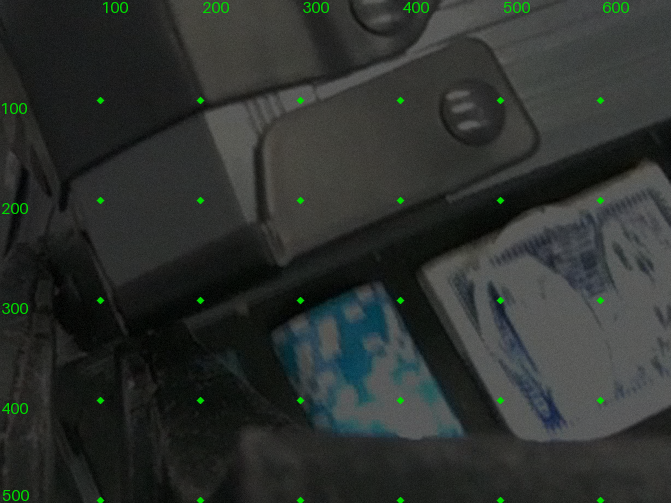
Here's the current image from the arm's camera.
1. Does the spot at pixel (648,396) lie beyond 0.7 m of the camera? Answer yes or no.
no
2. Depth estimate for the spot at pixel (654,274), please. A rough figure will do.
0.32 m
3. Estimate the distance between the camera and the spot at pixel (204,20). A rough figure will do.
0.08 m
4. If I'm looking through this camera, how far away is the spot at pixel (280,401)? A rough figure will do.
0.28 m
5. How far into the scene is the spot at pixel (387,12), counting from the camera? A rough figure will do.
0.09 m
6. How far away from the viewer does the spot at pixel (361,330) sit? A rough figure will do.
0.28 m
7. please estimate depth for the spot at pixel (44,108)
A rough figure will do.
0.09 m
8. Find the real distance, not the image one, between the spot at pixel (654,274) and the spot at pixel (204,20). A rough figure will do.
0.26 m
